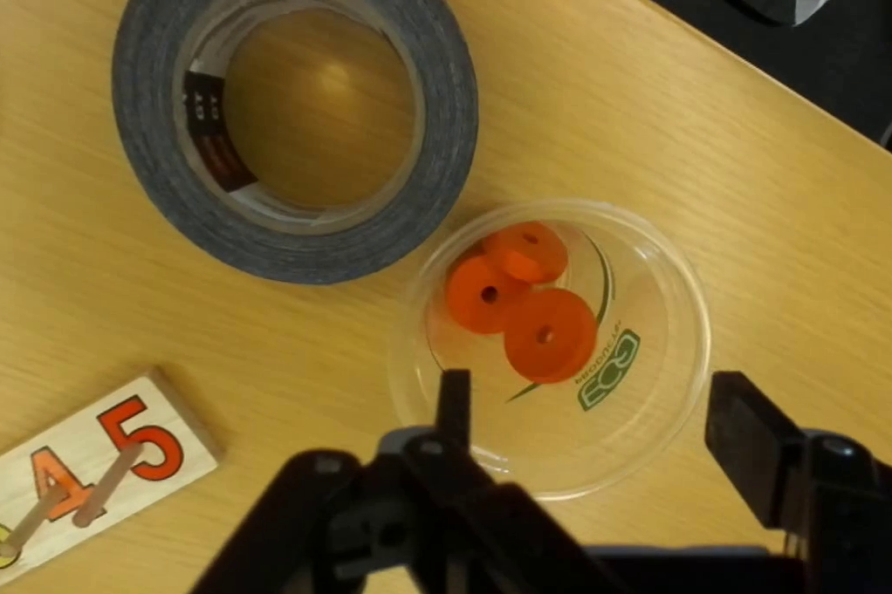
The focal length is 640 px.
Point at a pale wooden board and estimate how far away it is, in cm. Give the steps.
Pixel: (85, 454)
Endpoints: (14, 447), (71, 547)
Apparent size = √((71 − 14)² + (547 − 447)²) = 115 px
Actual size ≈ 5.5 cm
Depth = focal length × actual size / apparent size = 640 × 5.5 / 115 = 30.6 cm
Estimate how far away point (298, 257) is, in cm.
23.1
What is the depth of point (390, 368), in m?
0.299
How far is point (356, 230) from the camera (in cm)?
23.1
